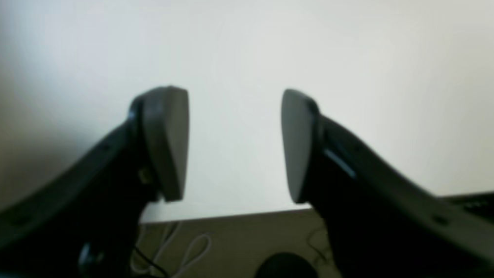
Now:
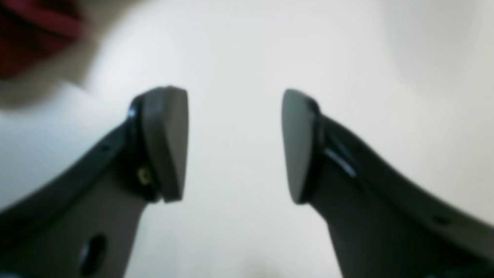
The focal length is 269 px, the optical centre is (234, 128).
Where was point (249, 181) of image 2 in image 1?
[170, 46]
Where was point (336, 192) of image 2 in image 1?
on the gripper
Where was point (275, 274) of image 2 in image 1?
[208, 126]
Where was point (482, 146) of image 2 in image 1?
[396, 0]
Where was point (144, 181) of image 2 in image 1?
on the gripper
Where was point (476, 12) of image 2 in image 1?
out of view
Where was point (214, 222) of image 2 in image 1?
[138, 86]
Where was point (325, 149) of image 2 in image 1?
on the gripper
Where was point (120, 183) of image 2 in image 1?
on the gripper
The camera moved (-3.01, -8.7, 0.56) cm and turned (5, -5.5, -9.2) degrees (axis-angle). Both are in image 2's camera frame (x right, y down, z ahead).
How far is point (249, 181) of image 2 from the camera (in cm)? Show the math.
Same point in image 1: (170, 46)
Lens distortion: small
Without the rotation = (170, 46) rotated by (-5, 5.5, 9.2) degrees = (209, 65)
Parallax in y = 65 − 181 = -116 px
Pixels from centre = 65 − 128 = -63 px
Depth = (focal length × move down − pixels from centre × move ahead) ÷ parallax = (269 × (-8.7) − (-63) × 0.56) ÷ (-116) = (-2340.3 − (-35.28)) ÷ (-116) = -2305.02 ÷ (-116) = 19.9 cm
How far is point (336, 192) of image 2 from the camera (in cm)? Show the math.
Same point in image 1: it moves with the camera, so can't triangulate
Depth ≈ 7.7 cm
